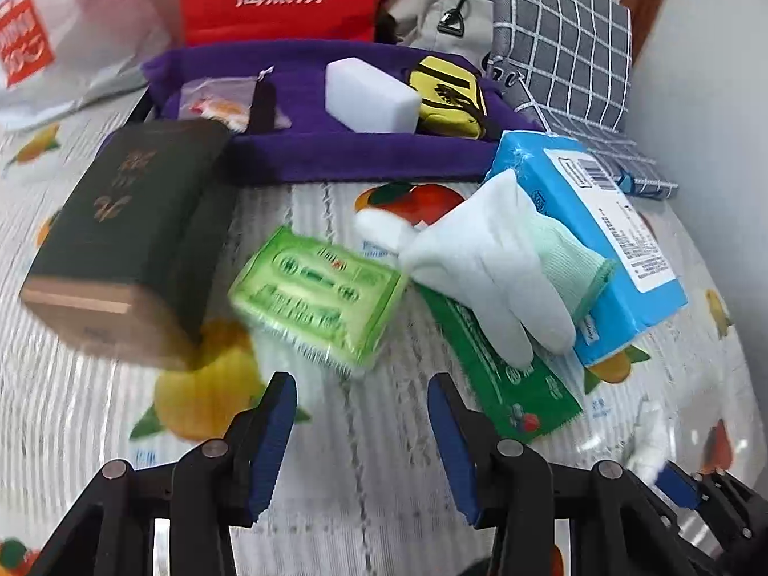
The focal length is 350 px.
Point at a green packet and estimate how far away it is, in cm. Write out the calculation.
Location: (327, 299)
Endpoints: (244, 267), (385, 327)
Apparent size = sqrt((385 - 244)^2 + (327 - 267)^2) = 153 px
True size ≈ 7.3 cm
Distance from the camera = focal length * true size / apparent size = 350 * 7.3 / 153 = 16.7 cm
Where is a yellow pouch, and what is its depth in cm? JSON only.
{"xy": [451, 108], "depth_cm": 27.0}
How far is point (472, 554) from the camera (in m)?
0.125
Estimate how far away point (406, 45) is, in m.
0.369
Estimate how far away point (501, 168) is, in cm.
22.2
